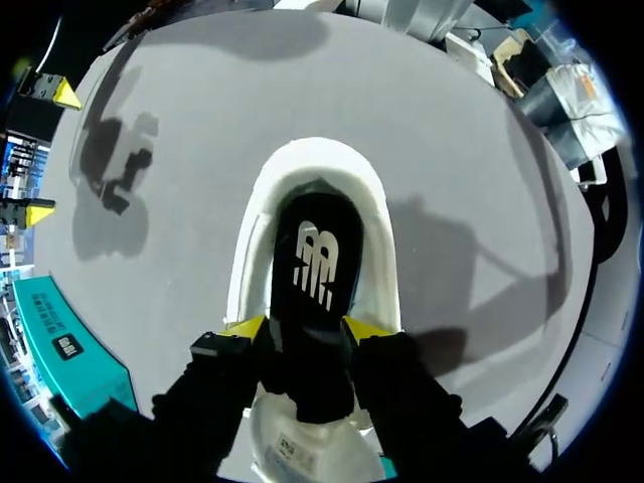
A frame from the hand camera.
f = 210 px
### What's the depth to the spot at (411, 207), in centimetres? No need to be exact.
18 centimetres

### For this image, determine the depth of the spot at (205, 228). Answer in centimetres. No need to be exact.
18 centimetres

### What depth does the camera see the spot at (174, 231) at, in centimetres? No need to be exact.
18 centimetres

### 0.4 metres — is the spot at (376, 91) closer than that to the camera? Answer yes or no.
yes

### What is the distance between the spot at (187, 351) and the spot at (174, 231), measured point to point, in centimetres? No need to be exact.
14 centimetres

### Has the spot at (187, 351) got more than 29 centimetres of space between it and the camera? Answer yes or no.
no

